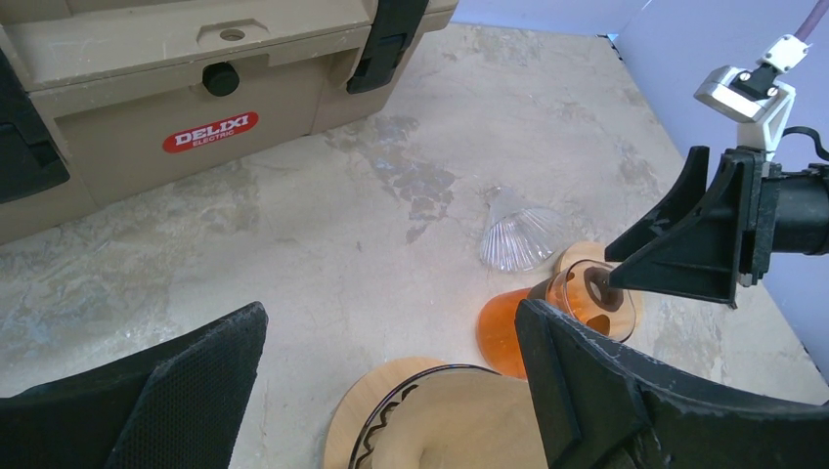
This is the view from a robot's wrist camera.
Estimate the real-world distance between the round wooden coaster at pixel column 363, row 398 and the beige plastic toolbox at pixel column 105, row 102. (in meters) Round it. Close to 0.27 m.
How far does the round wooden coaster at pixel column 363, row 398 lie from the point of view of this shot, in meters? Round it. Roughly 0.35 m.
